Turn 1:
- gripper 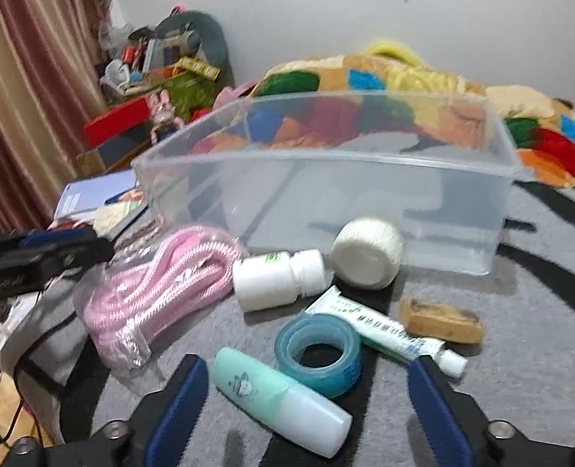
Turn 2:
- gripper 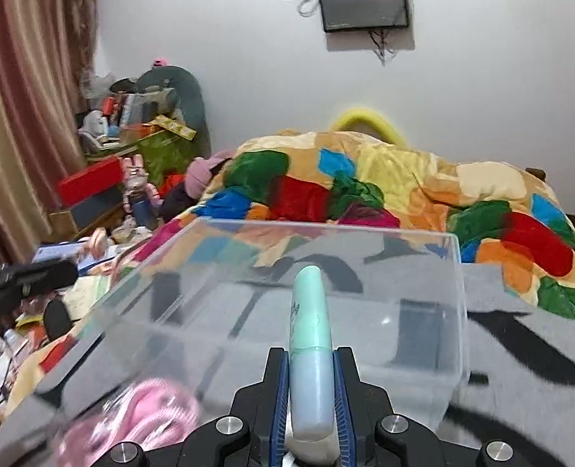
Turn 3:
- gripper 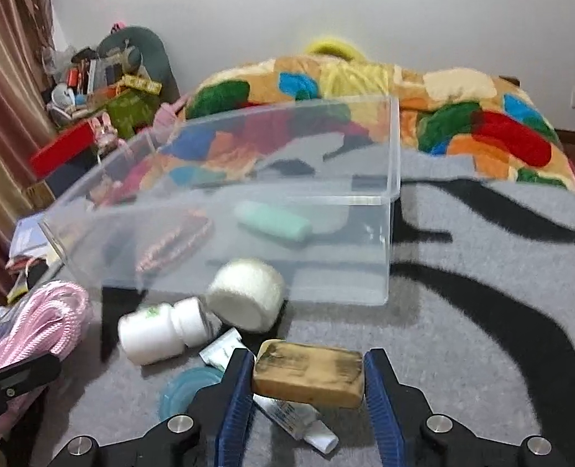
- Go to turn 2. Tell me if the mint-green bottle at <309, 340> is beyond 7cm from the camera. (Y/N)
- Y.
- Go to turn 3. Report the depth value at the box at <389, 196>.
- Its depth is about 13.8cm.
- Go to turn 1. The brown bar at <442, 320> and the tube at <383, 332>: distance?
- About 2.8cm.
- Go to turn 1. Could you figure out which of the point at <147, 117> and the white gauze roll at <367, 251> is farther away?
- My answer is the point at <147, 117>.
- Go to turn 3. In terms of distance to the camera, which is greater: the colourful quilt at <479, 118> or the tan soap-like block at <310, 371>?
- Looks like the colourful quilt.
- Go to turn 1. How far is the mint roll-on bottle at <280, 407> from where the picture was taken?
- I'd say 12.4cm.
